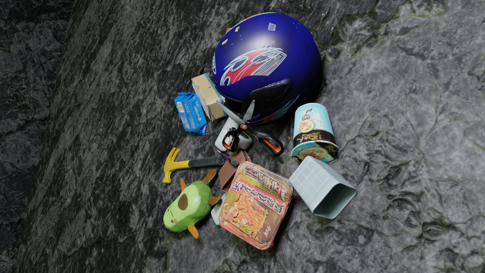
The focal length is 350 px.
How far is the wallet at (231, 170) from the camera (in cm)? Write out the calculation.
Edges: (247, 153), (220, 186)
True size: about 12.5 cm
Apparent size = sqrt((247 - 220)^2 + (186 - 153)^2) = 43 px
Depth = focal length * true size / apparent size = 350 * 12.5 / 43 = 101.7 cm
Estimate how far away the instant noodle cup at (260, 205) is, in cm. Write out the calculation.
Edges: (270, 171), (241, 239)
True size: about 18.7 cm
Apparent size = sqrt((270 - 241)^2 + (239 - 171)^2) = 74 px
Depth = focal length * true size / apparent size = 350 * 18.7 / 74 = 88.4 cm
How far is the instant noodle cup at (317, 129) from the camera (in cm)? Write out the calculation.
Edges: (316, 103), (316, 158)
True size: about 13.3 cm
Apparent size = 158 - 103 = 55 px
Depth = focal length * true size / apparent size = 350 * 13.3 / 55 = 84.6 cm
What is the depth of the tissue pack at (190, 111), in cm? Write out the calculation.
Edges: (185, 92), (199, 134)
True size: about 15.3 cm
Apparent size = sqrt((199 - 185)^2 + (134 - 92)^2) = 44 px
Depth = focal length * true size / apparent size = 350 * 15.3 / 44 = 121.7 cm
